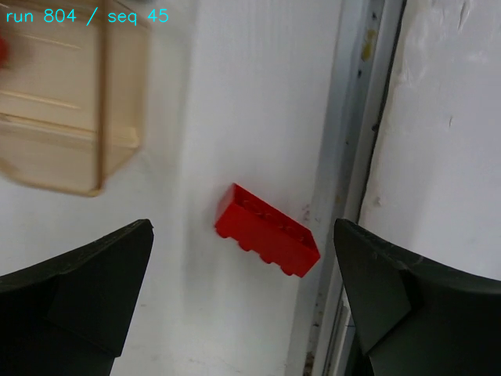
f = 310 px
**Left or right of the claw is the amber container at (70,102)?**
Left

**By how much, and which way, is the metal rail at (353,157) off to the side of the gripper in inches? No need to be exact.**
3 inches to the right

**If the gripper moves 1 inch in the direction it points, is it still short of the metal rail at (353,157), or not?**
Yes

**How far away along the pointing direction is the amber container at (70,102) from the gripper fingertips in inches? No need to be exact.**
3 inches

